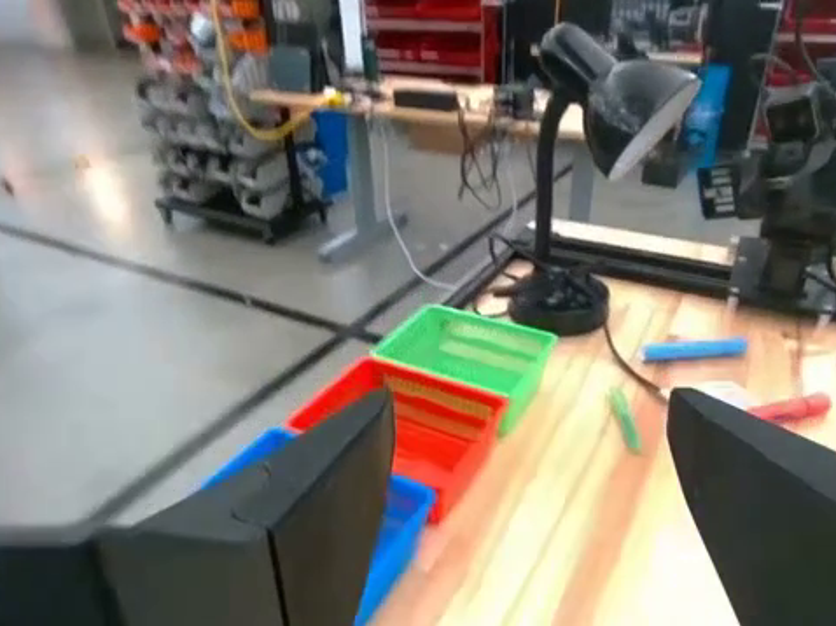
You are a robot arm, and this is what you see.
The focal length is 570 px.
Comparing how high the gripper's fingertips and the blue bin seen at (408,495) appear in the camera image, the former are higher.
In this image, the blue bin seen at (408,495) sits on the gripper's left.
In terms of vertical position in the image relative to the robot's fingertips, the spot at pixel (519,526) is further down.
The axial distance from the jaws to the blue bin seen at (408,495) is 23.5 centimetres.
